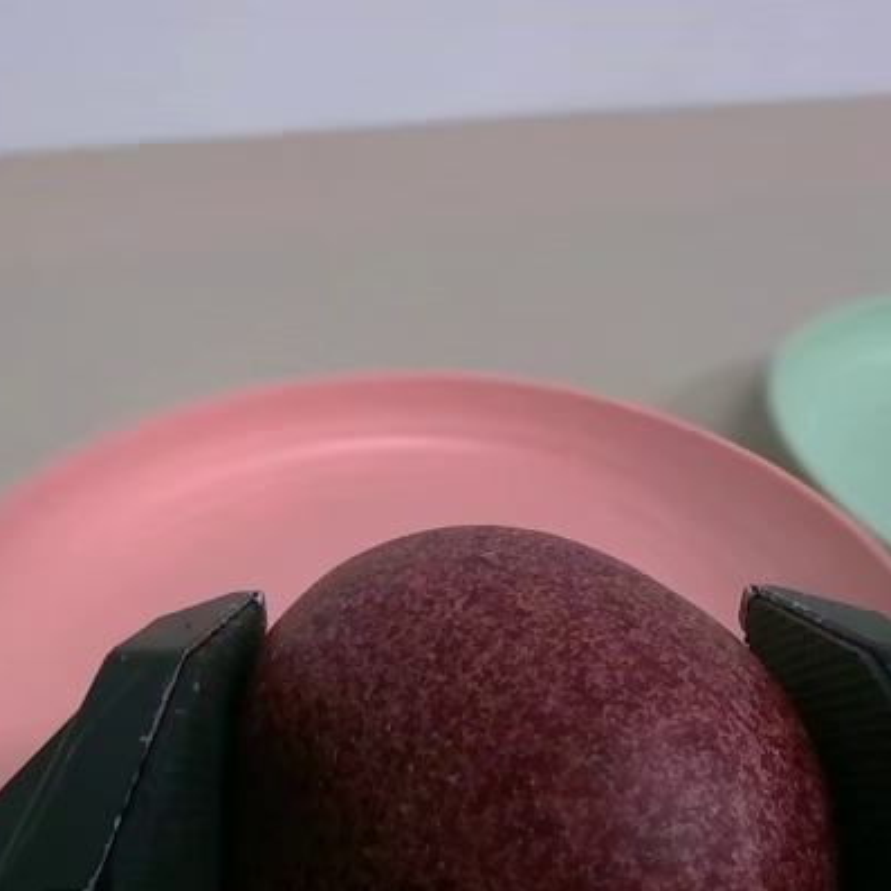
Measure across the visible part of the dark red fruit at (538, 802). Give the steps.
True span ≈ 5.2 cm
Edge pixels: (236, 802), (827, 802)
Apparent span = 827 − 236 = 591 px
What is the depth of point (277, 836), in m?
0.076
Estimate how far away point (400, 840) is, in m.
0.069
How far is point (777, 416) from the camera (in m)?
0.229
